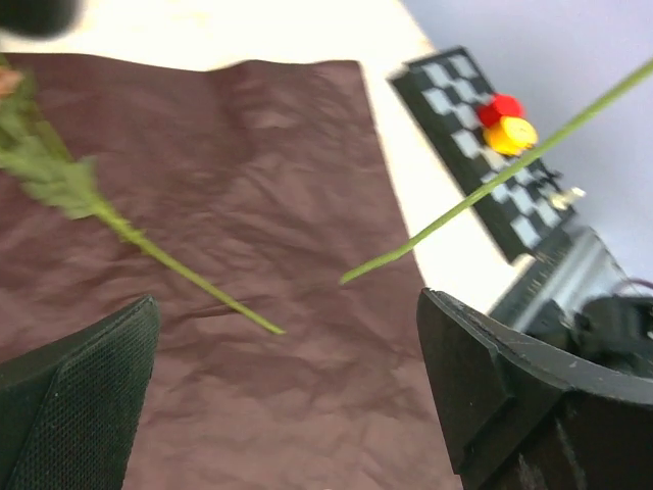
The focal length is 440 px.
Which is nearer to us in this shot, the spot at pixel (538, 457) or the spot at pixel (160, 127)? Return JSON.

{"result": "spot at pixel (538, 457)"}

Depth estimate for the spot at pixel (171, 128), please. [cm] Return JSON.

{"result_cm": 43.0}

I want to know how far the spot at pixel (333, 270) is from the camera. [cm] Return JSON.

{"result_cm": 47.3}

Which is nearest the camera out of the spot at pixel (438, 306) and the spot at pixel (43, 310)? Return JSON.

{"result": "spot at pixel (438, 306)"}

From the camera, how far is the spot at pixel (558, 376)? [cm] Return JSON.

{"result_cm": 8.1}

